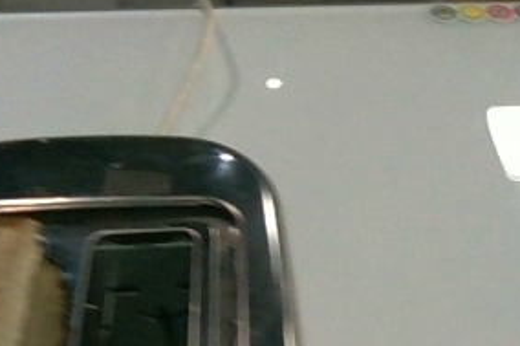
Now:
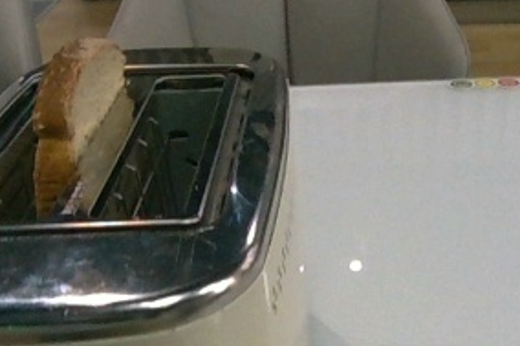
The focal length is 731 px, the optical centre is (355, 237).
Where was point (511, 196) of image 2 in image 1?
[515, 207]
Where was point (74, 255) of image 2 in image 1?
out of view
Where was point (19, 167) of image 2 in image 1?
out of view
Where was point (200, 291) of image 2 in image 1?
out of view
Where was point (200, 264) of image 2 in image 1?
out of view
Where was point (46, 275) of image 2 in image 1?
out of view
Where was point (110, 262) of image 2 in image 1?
out of view
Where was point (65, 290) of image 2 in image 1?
out of view
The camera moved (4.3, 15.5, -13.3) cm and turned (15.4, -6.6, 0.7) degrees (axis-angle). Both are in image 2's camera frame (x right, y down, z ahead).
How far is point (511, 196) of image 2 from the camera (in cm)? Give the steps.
In image 1: (515, 207)
Lens distortion: small
Corrected for the turn = (515, 207) rotated by (-15.4, 6.6, -0.7) degrees = (613, 406)
Parallax in y = 406 - 196 = 210 px
Pixels from centre = 406 - 237 = 169 px
Depth = (focal length * move down - pixels from centre * move ahead) / parallax = (731 * 15.5 - 169 * (-13.3)) / 210 = (11330.5 - (-2247.7)) / 210 = 13578.2 / 210 = 64.7 cm
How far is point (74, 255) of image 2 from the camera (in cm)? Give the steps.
In image 1: out of view, so can't triangulate
Depth by eye ≈ 24.7 cm
